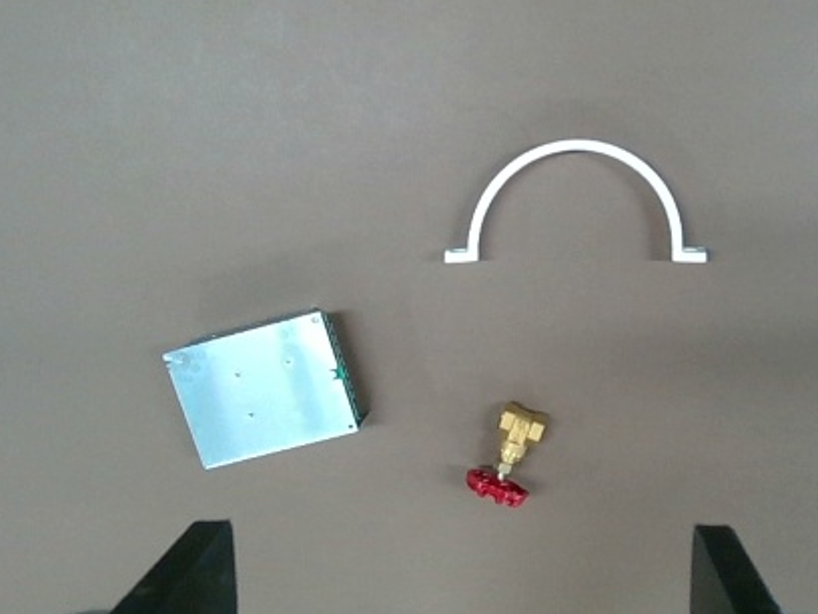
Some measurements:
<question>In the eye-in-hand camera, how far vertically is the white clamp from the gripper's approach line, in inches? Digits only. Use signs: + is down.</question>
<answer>-1.6</answer>
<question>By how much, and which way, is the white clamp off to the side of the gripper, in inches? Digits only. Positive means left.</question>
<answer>-5.4</answer>
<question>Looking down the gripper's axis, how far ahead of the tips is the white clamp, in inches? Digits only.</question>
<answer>16.8</answer>
